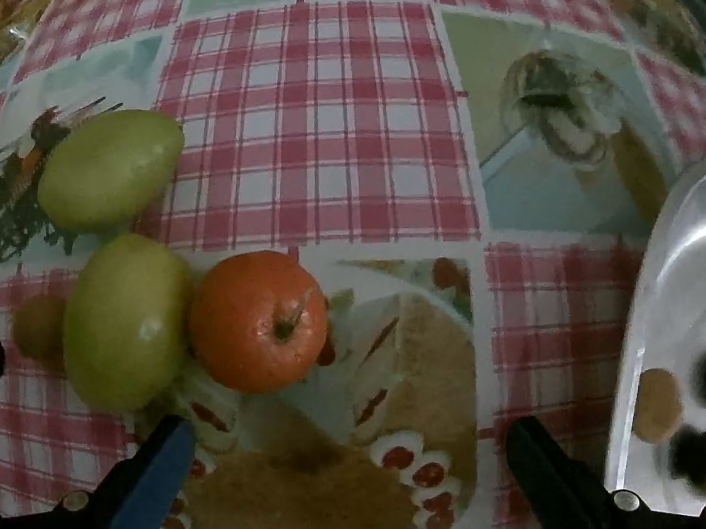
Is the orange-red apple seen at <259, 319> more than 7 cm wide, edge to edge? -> no
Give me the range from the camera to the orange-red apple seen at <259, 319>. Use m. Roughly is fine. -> 0.09 m
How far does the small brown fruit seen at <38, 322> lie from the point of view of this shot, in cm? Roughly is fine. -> 10 cm
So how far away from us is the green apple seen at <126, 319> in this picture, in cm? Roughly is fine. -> 8 cm
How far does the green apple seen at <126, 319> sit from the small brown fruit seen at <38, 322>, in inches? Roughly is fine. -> 2 in
